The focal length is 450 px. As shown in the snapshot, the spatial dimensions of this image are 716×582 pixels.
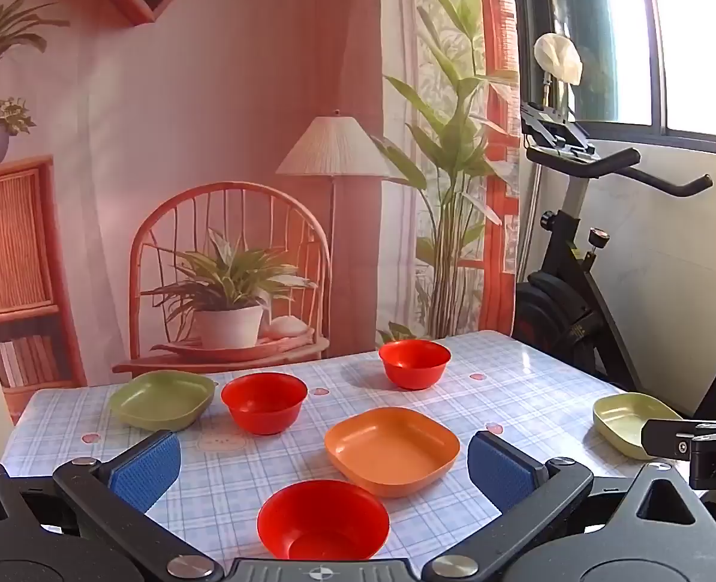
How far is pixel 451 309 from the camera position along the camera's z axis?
1090 mm

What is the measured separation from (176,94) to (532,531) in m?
0.85

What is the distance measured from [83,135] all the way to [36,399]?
0.48 m

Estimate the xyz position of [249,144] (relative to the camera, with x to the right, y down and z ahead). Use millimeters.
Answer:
(-202, -280, 804)

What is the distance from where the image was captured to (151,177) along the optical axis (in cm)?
74.8

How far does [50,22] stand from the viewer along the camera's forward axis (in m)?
0.58

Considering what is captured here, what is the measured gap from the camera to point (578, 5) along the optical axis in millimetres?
1325

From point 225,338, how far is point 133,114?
482 mm

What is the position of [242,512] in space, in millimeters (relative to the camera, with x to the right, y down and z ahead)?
(-120, 233, 420)

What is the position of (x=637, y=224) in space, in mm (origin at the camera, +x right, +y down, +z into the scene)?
(837, -213, 1146)

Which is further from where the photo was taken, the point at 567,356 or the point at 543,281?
the point at 543,281

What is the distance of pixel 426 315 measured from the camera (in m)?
1.07

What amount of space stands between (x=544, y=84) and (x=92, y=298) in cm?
158.7

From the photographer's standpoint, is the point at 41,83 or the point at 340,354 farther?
the point at 340,354

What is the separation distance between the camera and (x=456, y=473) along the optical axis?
49.7 centimetres

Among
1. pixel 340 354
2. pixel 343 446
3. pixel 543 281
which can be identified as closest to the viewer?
pixel 343 446

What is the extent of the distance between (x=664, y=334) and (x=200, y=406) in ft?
3.98

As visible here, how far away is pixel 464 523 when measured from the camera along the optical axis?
41.4 cm

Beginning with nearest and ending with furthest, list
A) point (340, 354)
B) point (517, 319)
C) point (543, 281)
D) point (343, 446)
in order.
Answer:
1. point (343, 446)
2. point (340, 354)
3. point (543, 281)
4. point (517, 319)

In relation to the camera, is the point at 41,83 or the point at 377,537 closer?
the point at 377,537

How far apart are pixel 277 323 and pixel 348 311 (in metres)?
0.16

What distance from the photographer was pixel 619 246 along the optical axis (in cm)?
121.4

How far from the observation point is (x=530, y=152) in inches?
35.93
